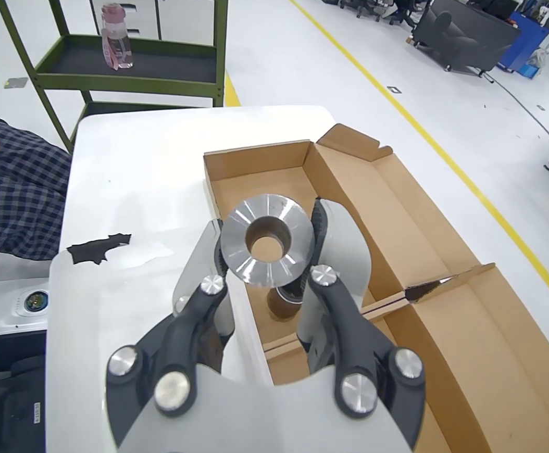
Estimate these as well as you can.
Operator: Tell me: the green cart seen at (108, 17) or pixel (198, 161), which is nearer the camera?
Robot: Pixel (198, 161).
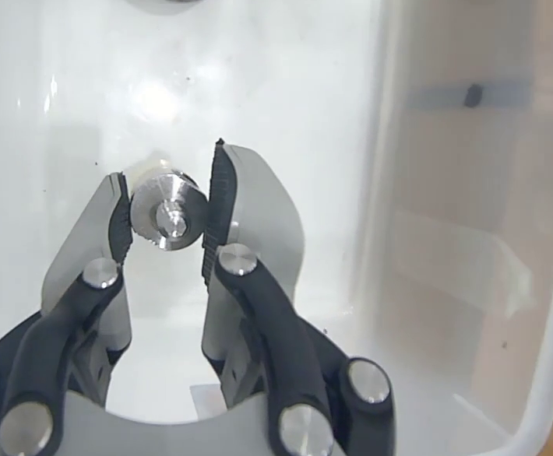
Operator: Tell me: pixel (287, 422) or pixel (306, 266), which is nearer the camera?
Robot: Pixel (287, 422).
